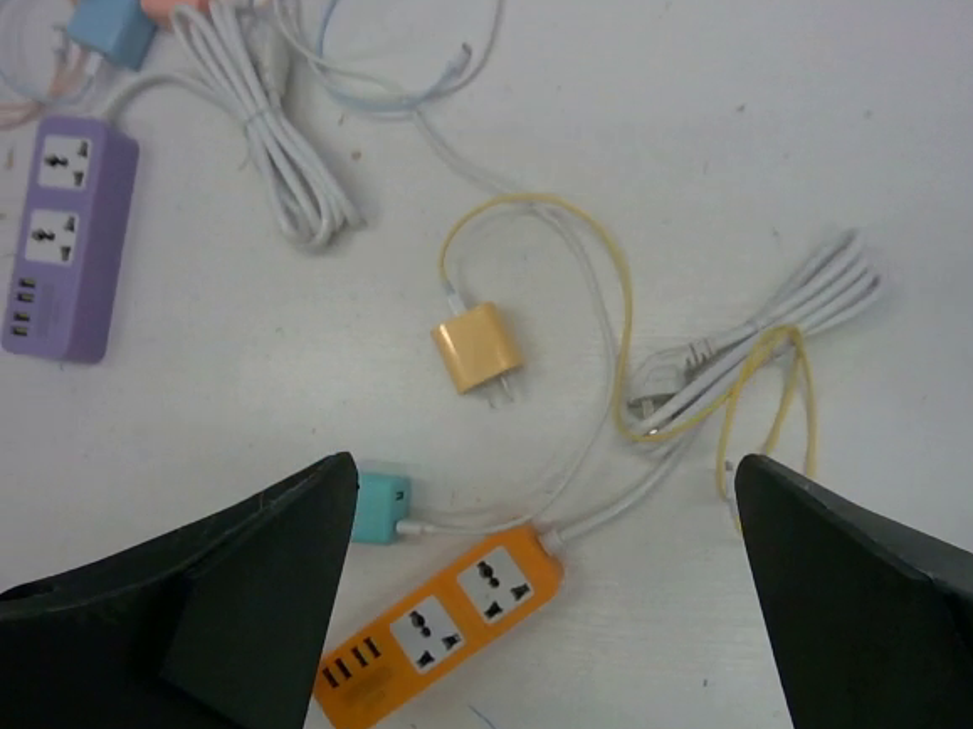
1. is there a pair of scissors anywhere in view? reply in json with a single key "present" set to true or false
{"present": false}
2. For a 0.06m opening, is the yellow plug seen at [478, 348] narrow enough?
Yes
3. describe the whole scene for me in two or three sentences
a pale, slightly marked surface is scattered with power strips, small colourful chargers and loose cables. a purple strip lies on the left and an orange one at the bottom, with a yellow charger near the middle. two dark gripper fingers reach in from the lower corners.
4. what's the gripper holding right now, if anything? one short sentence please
the gripper's jaws are open and it isn't holding anything.
